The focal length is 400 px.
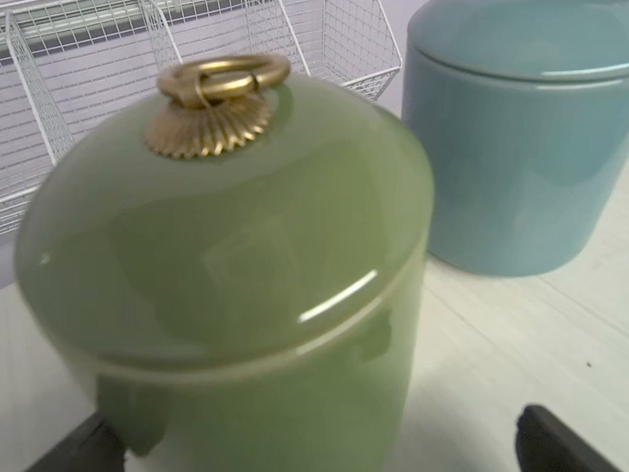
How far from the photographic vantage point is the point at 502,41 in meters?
0.103

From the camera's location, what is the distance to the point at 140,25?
0.398 m

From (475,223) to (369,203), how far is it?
0.083 meters

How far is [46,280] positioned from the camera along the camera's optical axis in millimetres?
61

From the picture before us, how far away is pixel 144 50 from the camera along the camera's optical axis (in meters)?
0.419

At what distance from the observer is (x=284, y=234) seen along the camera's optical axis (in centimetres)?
5.9

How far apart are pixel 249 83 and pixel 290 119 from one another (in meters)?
0.011

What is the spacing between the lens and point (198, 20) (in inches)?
16.75

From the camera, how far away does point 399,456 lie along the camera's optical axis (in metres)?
0.112

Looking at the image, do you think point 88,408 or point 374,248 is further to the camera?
point 88,408

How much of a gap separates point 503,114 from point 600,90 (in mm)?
23

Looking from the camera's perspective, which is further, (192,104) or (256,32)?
(256,32)

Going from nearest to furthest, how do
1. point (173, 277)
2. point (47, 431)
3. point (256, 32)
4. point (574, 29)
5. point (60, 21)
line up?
point (173, 277)
point (574, 29)
point (47, 431)
point (60, 21)
point (256, 32)

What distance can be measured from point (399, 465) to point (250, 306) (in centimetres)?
7.9

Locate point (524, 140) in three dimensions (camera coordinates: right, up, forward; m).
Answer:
(0.058, 0.025, 0.110)

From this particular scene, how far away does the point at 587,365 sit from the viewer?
0.415 ft

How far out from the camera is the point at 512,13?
10.5cm

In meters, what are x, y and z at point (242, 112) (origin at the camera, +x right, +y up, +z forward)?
(-0.013, 0.020, 0.069)

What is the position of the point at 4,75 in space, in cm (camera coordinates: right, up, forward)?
(-29.5, 14.3, 36.7)

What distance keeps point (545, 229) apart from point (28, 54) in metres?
0.442

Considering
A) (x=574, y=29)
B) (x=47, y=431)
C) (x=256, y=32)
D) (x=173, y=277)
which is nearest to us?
(x=173, y=277)

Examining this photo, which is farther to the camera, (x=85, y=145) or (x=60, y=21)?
(x=60, y=21)
